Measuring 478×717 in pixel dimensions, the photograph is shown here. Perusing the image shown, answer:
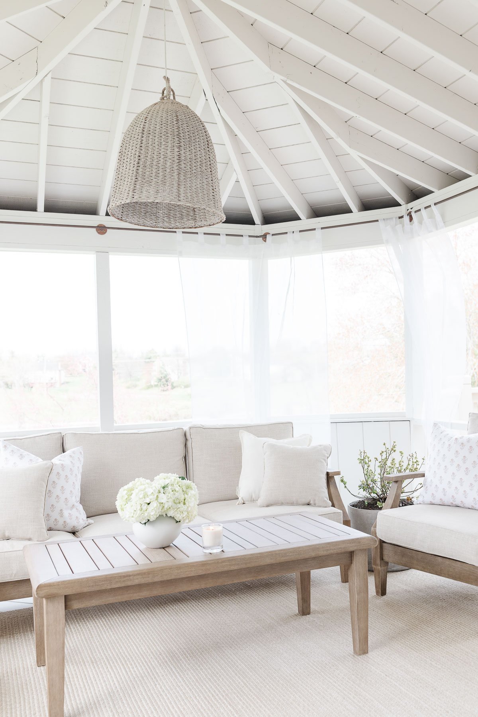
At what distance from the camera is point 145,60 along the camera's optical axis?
3316mm

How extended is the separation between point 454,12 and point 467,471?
87.4 inches

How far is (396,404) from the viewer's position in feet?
16.1

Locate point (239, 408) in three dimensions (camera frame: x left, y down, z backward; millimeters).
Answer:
(-8, 395, -4766)

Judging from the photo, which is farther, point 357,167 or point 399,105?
point 357,167

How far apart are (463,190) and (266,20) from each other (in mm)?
1908

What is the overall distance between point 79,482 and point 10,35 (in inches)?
92.2

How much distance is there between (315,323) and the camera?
15.6 ft

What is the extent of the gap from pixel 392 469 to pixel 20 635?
91.8 inches

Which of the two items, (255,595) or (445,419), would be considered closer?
(255,595)

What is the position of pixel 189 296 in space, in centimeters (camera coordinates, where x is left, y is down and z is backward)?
(38, -48, -464)

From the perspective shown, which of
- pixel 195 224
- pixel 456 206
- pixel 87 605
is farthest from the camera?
pixel 456 206

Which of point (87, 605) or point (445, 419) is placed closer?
point (87, 605)

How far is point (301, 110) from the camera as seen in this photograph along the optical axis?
3.66 meters

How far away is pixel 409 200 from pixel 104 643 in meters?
3.67

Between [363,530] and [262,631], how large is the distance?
1.11 metres

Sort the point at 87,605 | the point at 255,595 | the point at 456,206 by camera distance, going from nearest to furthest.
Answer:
the point at 87,605 < the point at 255,595 < the point at 456,206

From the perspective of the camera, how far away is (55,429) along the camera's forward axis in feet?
14.6

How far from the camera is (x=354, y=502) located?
3826 mm

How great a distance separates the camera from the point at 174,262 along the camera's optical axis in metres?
4.96

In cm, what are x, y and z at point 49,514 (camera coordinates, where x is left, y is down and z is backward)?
(100, 82, -313)

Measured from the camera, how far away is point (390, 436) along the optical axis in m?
4.72

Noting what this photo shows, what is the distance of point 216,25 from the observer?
3100mm
